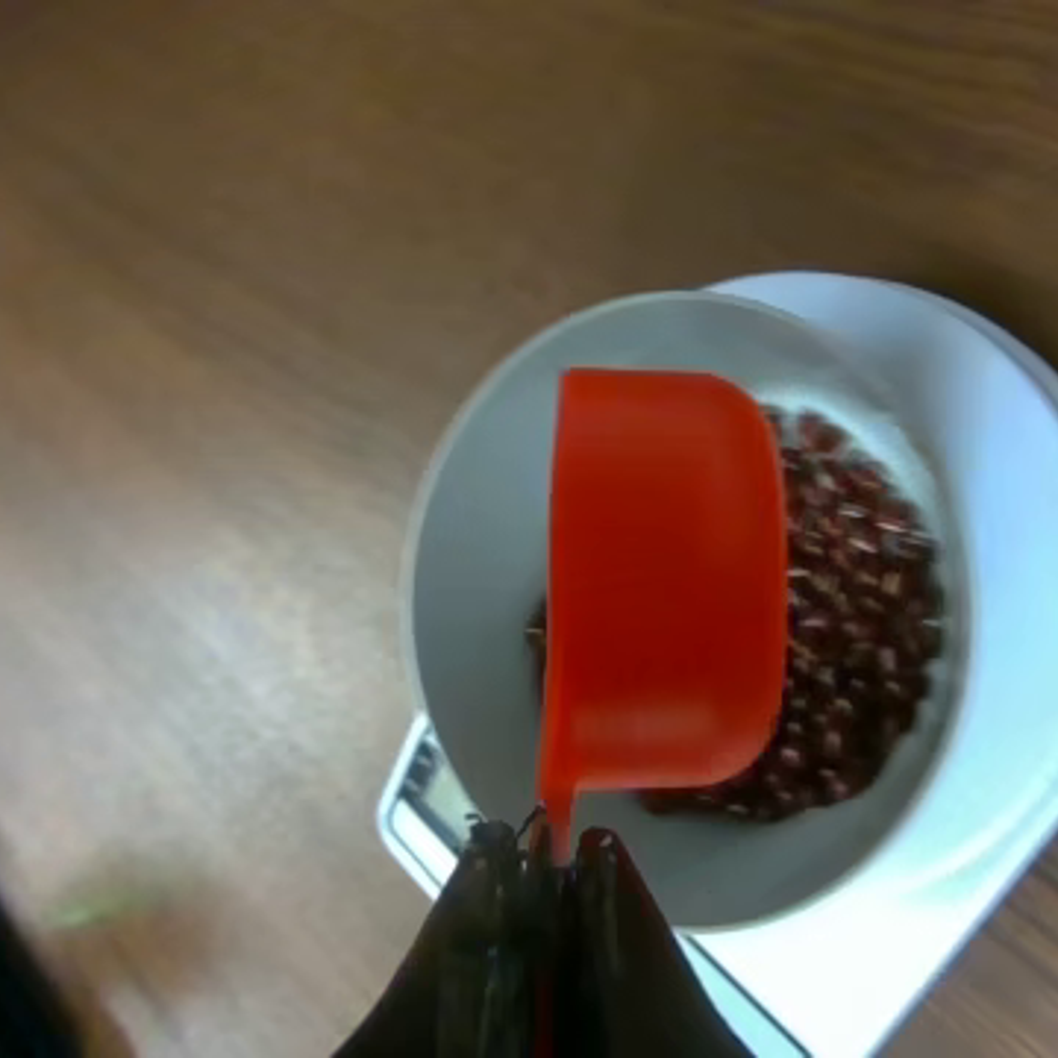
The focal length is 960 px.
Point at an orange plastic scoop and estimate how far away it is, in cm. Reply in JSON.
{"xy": [665, 636], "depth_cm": 12.8}
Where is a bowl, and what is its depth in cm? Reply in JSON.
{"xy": [736, 871], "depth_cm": 18.9}
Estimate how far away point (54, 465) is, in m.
0.46
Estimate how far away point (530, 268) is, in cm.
30.8
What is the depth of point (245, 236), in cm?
38.9
